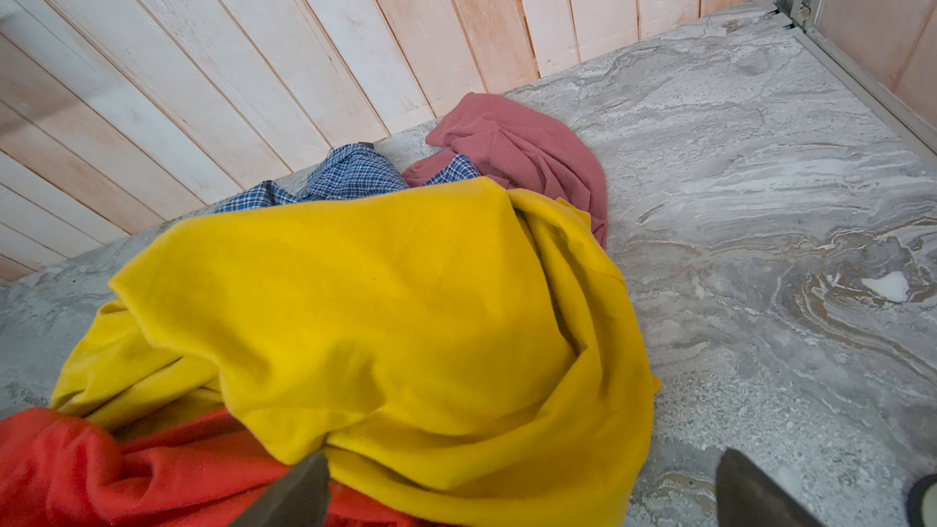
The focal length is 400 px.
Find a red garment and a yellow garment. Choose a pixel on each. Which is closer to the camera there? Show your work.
Red garment: at (514, 142), depth ≈ 34.3 cm
Yellow garment: at (419, 328), depth ≈ 15.3 cm
Comparison: 15.3 < 34.3
Closer: yellow garment
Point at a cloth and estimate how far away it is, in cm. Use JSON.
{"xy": [355, 172], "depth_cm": 38.9}
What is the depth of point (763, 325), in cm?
24.3
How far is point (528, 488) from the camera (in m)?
0.16
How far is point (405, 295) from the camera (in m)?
0.15
